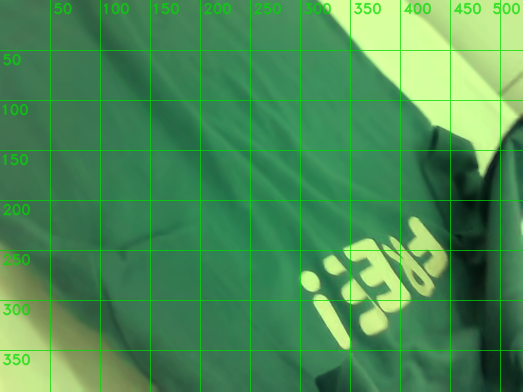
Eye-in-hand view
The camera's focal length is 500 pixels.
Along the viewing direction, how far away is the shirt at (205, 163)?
0.320 m.
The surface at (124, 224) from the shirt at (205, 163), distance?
0.080 m.
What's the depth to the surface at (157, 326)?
0.222 m.
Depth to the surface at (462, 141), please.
0.526 m.
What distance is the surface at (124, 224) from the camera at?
0.258 m.
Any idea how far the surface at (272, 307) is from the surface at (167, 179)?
0.098 m.
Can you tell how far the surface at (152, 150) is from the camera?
0.313 m.
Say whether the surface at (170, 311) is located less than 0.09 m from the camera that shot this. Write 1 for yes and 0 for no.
0
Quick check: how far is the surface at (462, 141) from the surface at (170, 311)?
0.407 m.
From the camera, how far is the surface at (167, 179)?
0.301 m.
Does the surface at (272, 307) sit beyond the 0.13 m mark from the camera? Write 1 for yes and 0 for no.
1
